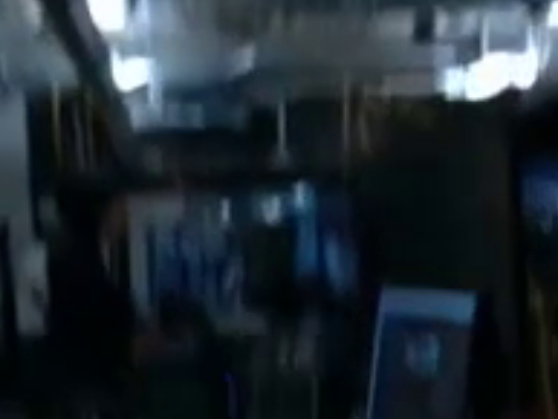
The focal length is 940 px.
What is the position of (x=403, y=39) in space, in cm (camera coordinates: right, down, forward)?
(63.4, -85.2, 485.6)

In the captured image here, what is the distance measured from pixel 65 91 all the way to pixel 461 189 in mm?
4005

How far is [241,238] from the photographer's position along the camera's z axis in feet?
15.305

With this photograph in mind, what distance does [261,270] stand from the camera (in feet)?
15.158

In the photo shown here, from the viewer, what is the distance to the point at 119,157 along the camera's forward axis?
4870 millimetres

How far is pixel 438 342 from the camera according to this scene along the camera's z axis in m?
1.223

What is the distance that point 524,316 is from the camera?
1.081 metres

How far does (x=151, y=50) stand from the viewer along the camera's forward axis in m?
4.900

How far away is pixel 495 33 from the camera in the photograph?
4887 mm

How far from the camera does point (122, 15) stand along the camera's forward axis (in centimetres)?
453.3

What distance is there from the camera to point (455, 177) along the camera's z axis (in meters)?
1.206

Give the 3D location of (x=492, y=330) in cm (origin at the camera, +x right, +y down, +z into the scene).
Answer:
(25.6, 14.5, 110.7)

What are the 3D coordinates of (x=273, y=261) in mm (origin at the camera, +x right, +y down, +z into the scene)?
(-25, 262, 4617)

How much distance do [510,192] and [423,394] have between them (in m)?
0.318
